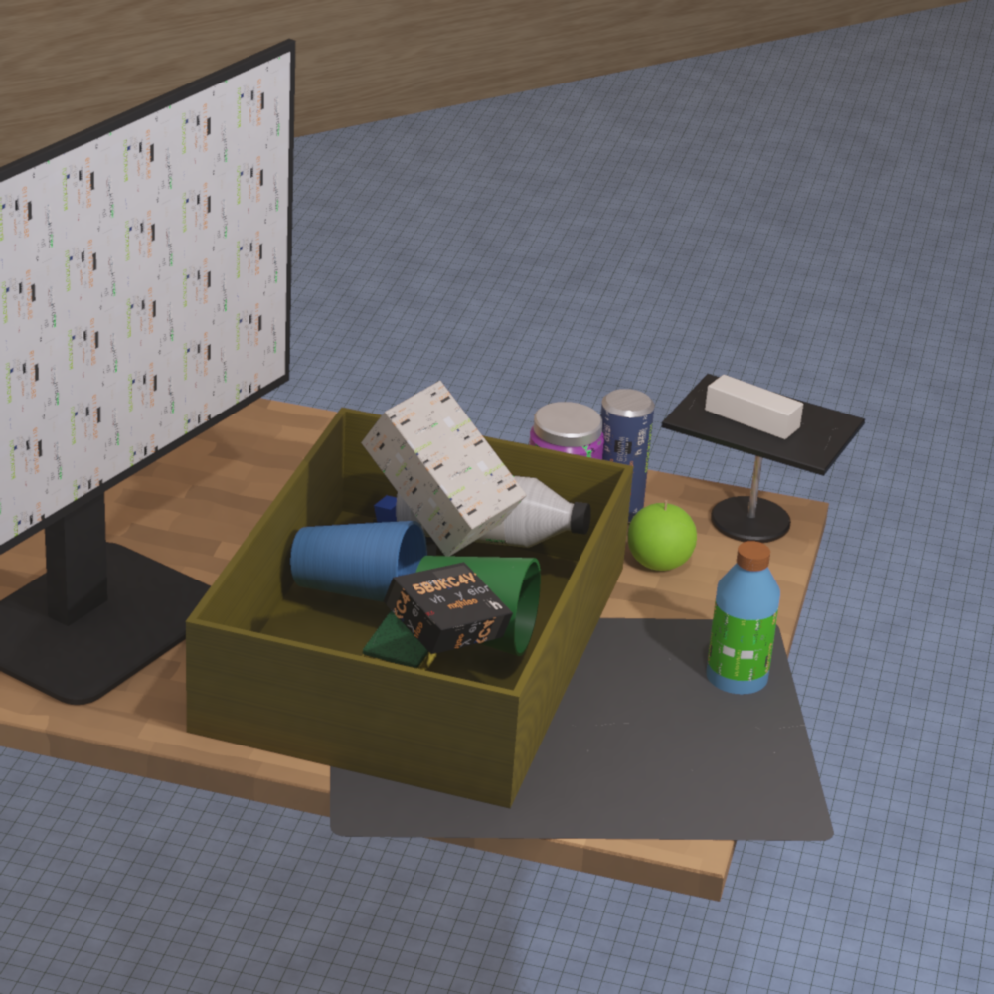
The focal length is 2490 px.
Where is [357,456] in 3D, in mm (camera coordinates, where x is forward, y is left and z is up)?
(2496, 140, 40)

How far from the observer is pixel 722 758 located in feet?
7.311

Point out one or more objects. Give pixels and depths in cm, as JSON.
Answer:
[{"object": "cup", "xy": [357, 557], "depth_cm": 232.4}, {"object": "block", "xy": [753, 407], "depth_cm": 247.6}]

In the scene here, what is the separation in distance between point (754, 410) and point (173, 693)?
0.647 m

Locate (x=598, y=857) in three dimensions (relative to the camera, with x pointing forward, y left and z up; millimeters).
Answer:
(2116, -86, -306)

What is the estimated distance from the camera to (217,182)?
2.263 metres

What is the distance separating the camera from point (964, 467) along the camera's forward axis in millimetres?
4009

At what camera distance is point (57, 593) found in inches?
91.04

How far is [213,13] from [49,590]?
2.589 metres

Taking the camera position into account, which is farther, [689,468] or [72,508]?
[689,468]

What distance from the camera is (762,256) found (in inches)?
181.76

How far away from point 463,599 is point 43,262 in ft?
1.539

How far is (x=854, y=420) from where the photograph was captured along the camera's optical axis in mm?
2513

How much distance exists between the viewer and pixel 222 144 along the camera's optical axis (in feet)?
7.380

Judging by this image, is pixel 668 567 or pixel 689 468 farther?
pixel 689 468

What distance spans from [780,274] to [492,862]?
1.760 m

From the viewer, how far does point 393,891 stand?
3059 mm

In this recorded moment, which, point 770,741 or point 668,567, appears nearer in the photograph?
point 770,741
